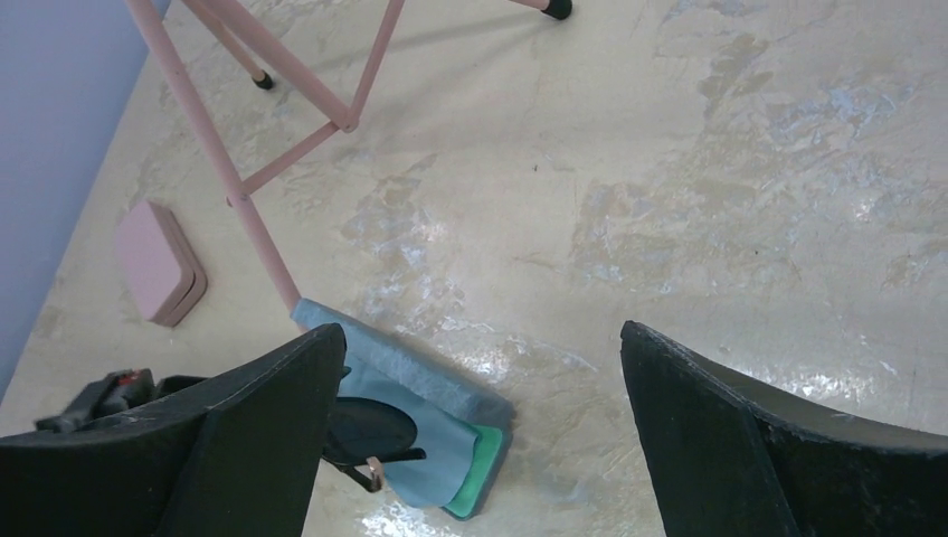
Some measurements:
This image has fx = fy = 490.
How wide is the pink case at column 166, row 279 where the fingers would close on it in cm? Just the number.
8

